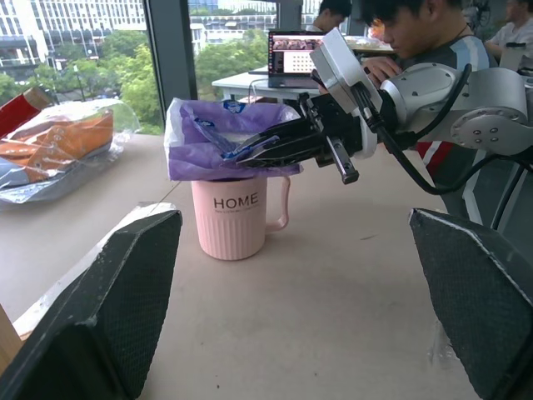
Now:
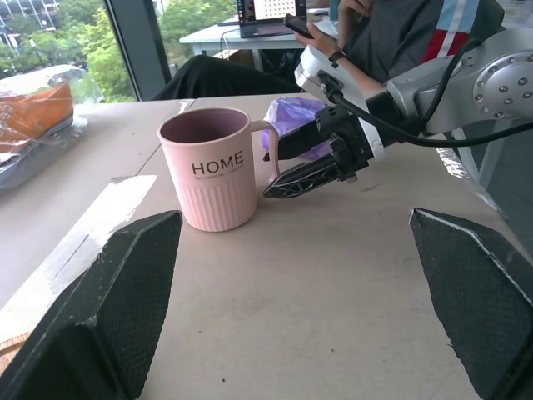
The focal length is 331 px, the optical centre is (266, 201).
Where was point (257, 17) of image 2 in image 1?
[285, 71]
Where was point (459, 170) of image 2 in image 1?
hidden
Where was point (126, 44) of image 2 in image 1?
[162, 78]
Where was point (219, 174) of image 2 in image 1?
[236, 210]
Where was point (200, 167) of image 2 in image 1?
[220, 203]
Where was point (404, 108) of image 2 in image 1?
moved
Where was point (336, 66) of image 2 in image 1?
moved
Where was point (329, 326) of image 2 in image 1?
[315, 352]
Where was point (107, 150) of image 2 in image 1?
[137, 176]
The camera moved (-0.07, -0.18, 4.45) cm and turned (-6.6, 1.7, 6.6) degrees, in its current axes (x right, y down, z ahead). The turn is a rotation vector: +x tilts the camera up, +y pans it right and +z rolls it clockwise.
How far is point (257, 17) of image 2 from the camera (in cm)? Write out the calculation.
Same point in image 1: (285, 71)
Lens distortion: small
Corrected for the turn = (285, 71) rotated by (6.6, -1.7, -6.6) degrees = (258, 24)
Parallax in y = 24 - 17 = 7 px, too small to triangulate
Depth: about 113.6 cm
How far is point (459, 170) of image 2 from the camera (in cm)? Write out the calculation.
Same point in image 1: hidden, so can't triangulate
Depth: about 35.8 cm
